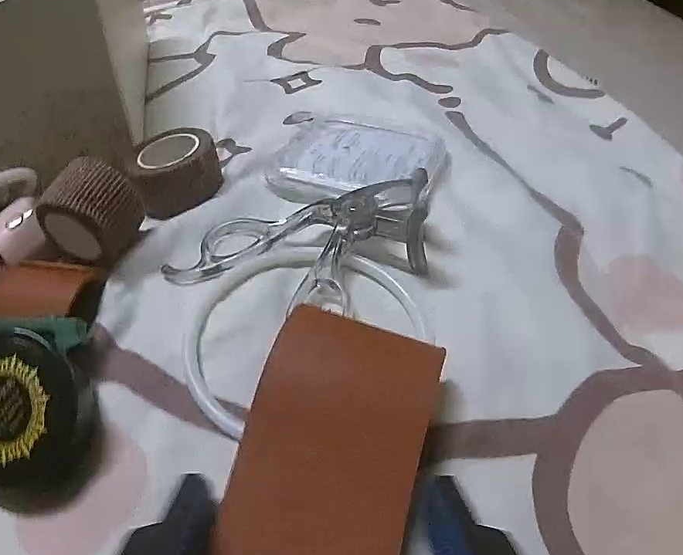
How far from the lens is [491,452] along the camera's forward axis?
121mm

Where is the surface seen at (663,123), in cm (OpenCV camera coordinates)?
(27.1, -14.4, 32.5)

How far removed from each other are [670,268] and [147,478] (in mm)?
222

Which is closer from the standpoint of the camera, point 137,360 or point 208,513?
point 208,513

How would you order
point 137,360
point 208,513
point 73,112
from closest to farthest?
point 208,513 < point 137,360 < point 73,112

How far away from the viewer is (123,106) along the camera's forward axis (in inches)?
8.10

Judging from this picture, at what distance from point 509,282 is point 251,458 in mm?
114

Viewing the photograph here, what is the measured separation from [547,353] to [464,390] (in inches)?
1.32

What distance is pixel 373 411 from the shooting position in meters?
0.11

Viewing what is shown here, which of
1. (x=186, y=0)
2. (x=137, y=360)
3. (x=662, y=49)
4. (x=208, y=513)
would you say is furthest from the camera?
(x=662, y=49)

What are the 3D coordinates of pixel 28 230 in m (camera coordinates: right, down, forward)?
(-0.131, -0.026, 0.171)

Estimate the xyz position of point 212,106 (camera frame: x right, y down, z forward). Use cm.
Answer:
(-7.7, -10.8, 27.5)

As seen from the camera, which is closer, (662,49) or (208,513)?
(208,513)

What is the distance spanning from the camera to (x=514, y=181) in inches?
8.63

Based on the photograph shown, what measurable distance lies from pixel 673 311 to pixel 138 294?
0.688 ft

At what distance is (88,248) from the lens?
16.6cm

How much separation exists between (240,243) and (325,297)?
0.04m

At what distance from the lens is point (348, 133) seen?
242mm

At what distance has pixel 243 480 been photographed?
0.333ft

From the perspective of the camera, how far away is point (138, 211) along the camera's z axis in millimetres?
176

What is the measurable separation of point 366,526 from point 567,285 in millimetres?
122

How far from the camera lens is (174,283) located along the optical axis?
168mm

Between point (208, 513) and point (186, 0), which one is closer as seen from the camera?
point (208, 513)
